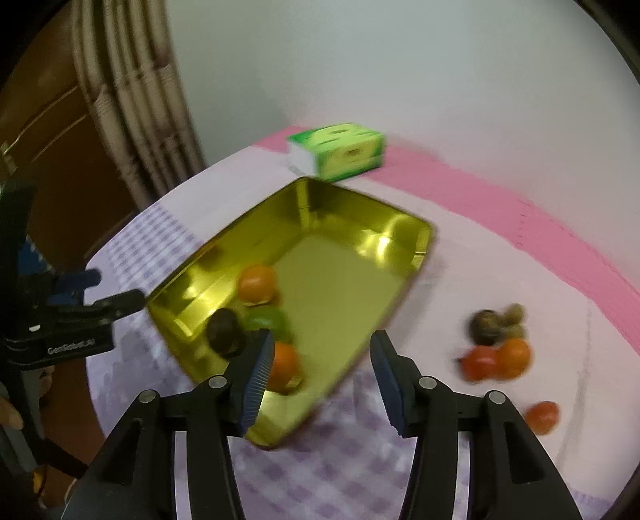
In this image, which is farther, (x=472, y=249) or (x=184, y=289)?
(x=472, y=249)

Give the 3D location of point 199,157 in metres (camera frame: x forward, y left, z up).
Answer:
(0.983, 0.596, 0.546)

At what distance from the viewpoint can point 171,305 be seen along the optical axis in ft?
0.669

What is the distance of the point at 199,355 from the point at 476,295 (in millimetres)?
273

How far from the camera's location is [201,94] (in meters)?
0.653

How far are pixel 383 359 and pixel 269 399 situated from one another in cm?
12.1

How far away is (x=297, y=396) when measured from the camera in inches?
6.78

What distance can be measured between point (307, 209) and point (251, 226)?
80mm

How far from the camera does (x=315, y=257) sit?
0.258 m

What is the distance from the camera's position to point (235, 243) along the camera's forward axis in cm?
24.1

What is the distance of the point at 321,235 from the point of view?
27.9 centimetres

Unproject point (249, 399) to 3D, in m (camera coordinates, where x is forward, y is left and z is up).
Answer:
(0.074, 0.025, -0.043)

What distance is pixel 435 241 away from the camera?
0.268 metres

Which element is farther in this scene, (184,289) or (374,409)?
(184,289)

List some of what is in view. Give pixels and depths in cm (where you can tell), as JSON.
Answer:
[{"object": "pink mat strip", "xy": [540, 224]}, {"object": "orange", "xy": [284, 366], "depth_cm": 15.6}, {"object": "tray", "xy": [360, 224], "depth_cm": 27.7}]

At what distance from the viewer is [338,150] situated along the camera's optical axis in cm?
31.7

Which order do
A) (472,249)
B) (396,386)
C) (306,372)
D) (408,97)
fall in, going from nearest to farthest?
(396,386) < (306,372) < (472,249) < (408,97)

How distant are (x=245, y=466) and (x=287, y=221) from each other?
256 millimetres
